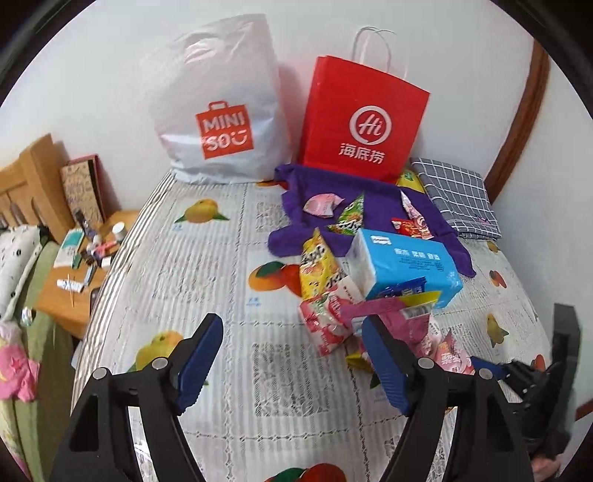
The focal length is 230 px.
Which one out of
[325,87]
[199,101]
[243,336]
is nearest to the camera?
[243,336]

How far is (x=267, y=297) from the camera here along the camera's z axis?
0.258 m

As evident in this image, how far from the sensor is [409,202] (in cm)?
42.0

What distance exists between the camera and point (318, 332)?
0.750 feet

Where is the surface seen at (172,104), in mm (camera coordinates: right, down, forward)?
(-197, -254, 274)

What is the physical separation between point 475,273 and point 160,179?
782 mm

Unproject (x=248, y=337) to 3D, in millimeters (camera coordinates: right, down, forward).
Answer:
(-45, 81, 221)

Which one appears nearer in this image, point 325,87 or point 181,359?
point 181,359

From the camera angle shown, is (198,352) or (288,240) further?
(288,240)

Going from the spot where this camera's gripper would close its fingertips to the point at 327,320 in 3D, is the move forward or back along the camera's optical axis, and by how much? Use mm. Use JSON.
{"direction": "forward", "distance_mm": 99}

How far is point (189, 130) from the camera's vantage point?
32.1 cm

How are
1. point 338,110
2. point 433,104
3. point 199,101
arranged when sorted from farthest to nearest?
point 433,104
point 338,110
point 199,101

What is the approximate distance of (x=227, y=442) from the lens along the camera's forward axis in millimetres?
143

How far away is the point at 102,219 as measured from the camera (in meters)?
0.511

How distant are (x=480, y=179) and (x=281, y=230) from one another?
0.722 m

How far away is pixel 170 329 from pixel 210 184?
0.294 meters

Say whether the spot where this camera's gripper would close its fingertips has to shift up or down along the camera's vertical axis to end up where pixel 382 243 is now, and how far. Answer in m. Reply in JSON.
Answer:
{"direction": "up", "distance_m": 0.052}

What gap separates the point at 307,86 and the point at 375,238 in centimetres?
36.8

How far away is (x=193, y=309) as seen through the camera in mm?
230

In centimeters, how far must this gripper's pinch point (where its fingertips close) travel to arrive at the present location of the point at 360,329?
9.6

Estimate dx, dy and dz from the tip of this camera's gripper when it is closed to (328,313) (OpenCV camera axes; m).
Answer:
(0.038, 0.024, 0.102)

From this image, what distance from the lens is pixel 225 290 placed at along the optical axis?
25.5 centimetres

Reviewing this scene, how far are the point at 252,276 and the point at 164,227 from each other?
6.51 inches

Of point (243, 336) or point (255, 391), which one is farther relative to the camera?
point (243, 336)

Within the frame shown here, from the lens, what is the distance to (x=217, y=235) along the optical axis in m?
0.314

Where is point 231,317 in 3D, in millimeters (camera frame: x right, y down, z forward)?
(-66, 64, 233)

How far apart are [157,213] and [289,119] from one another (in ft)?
1.127
